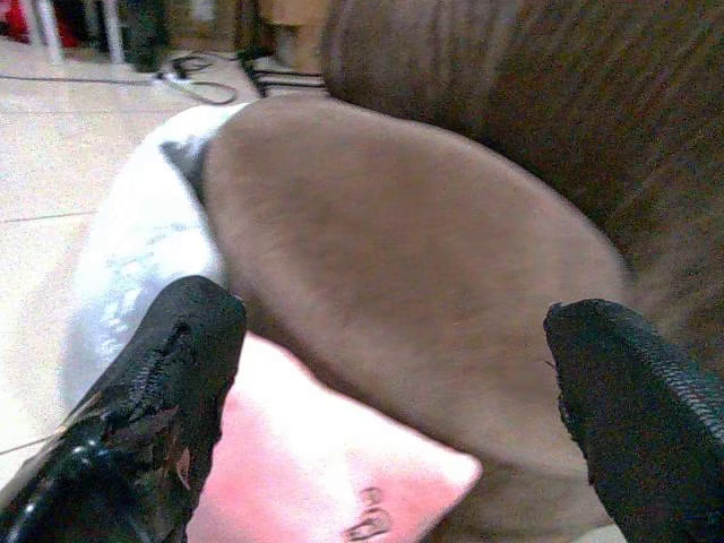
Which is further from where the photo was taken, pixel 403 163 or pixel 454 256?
pixel 403 163

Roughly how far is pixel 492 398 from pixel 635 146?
1.425 ft

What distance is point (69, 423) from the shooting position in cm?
6.2

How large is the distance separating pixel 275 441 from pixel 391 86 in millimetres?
655

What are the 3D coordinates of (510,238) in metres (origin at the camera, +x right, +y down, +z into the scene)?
(0.172, -0.034, 0.532)

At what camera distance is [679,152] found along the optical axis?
0.555 m

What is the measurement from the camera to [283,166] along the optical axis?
21.69 inches

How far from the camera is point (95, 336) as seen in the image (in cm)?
45.5

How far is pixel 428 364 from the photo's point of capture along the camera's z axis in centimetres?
38.9

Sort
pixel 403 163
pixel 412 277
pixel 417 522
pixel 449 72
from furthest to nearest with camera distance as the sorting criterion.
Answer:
pixel 449 72
pixel 403 163
pixel 412 277
pixel 417 522

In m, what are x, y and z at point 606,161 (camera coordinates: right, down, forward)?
(0.342, -0.149, 0.638)

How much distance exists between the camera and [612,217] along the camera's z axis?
0.633 meters

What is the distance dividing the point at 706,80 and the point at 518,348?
0.431 m

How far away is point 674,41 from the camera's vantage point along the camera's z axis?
593mm

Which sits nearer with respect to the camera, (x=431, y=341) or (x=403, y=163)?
(x=431, y=341)

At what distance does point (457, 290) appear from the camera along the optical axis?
439mm

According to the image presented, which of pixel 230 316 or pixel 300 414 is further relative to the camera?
pixel 300 414

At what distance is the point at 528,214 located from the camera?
59.8 cm

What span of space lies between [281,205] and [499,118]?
0.462m

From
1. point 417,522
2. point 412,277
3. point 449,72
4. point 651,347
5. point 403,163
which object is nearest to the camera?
point 651,347

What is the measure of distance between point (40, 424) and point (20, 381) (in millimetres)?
89

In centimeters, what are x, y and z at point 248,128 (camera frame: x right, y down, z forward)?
(-15.8, -19.2, 63.2)
